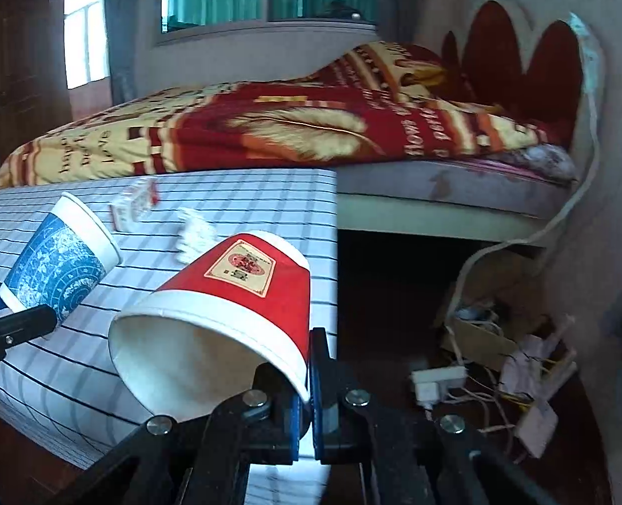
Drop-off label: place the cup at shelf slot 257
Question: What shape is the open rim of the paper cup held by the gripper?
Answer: Round

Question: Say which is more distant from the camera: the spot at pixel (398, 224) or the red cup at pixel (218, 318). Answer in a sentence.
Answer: I think the spot at pixel (398, 224).

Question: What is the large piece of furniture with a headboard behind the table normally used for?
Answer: It is normally used for sleeping or resting on.

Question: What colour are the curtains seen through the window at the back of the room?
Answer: The curtains are teal green.

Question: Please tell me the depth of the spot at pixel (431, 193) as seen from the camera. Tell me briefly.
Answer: Maybe 26 inches.

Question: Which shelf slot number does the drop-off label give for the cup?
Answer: The label gives shelf slot 257.

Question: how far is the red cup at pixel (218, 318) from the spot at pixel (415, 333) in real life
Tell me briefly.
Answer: Straight line: 33 inches.

